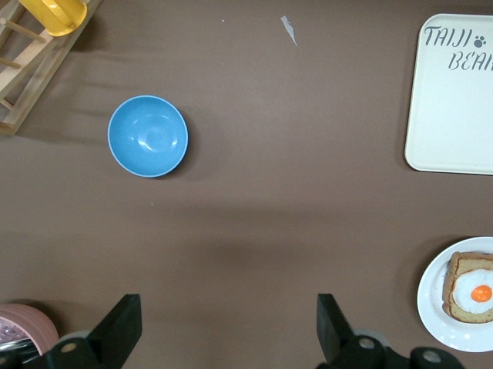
### What is the projected distance from the fingertips to the blue bowl at (148, 136) along the approach direction? Spell it out.
Thirty-eight centimetres.

### Determine the lateral and vertical displacement of the end effector required to align it with the blue bowl at (148, 136) in the gripper's frame. Spell it out.
Left by seventeen centimetres / up by twelve centimetres.

